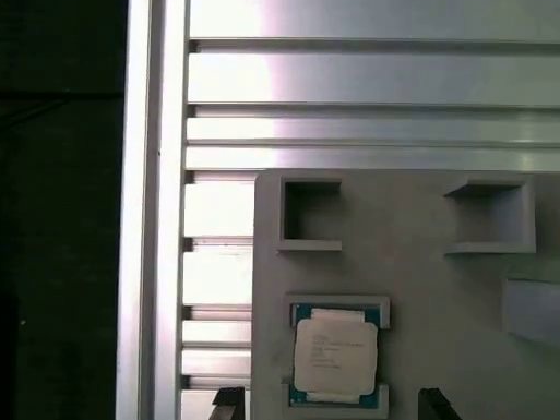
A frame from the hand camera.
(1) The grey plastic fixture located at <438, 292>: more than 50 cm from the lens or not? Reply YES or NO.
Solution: NO
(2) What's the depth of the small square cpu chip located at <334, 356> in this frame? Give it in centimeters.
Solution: 22.4 cm
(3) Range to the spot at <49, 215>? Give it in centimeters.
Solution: 113.5 cm
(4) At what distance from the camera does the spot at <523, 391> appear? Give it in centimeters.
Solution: 23.0 cm
